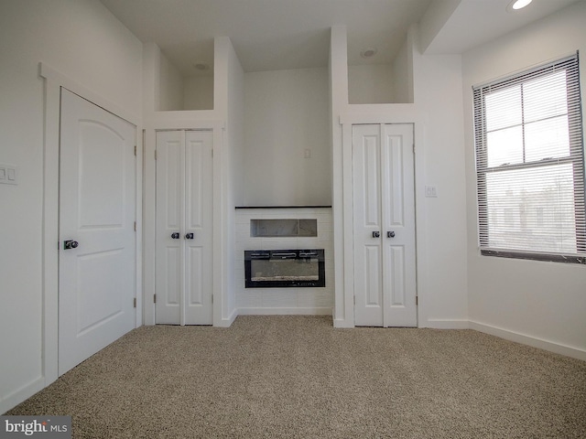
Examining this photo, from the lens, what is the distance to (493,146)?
220cm

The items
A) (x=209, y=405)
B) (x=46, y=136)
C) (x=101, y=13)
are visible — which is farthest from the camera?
(x=101, y=13)

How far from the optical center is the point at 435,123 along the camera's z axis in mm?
2391

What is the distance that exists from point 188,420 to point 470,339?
225cm

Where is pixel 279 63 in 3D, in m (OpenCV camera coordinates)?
(-0.17, -1.98, 3.05)

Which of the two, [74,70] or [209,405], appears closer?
[209,405]

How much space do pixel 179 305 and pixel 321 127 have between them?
2.71 m

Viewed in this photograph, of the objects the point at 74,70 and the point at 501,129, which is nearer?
the point at 74,70

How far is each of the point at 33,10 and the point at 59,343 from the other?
219 cm

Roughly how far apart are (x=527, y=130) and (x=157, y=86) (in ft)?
11.6

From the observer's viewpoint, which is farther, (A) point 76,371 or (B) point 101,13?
(B) point 101,13

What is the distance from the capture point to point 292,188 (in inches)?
126

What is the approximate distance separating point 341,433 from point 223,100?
9.21 feet

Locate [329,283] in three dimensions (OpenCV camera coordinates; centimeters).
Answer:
(40, 72, 268)

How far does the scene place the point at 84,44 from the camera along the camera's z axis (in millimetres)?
1890

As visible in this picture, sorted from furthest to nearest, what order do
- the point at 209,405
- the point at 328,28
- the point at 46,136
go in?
1. the point at 328,28
2. the point at 46,136
3. the point at 209,405

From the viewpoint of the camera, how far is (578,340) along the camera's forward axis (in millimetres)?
1790

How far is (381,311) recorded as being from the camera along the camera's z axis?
2365 mm

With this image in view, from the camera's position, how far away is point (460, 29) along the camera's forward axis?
6.73 ft

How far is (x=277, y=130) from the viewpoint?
322 cm

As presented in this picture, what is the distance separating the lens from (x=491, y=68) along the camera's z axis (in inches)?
87.0

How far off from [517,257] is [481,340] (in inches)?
30.9

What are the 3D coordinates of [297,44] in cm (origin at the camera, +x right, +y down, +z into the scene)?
(5, -196, 269)
